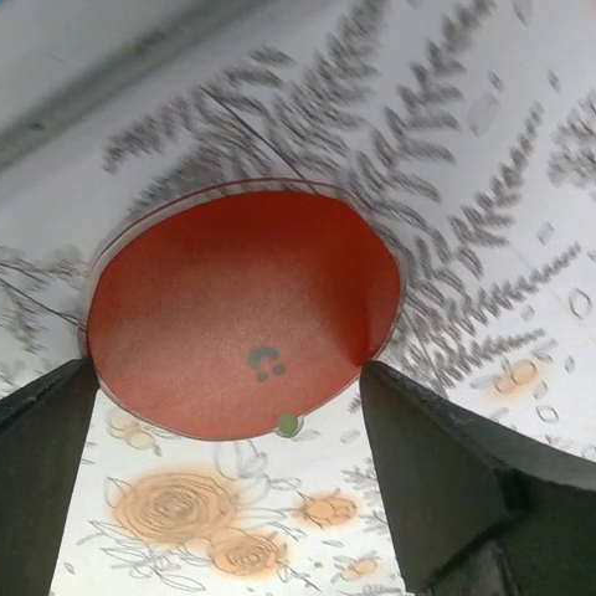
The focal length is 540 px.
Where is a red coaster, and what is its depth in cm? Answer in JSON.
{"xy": [243, 311], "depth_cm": 14.1}
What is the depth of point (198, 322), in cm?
14.2
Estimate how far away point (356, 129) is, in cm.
12.0
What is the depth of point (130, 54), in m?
0.121
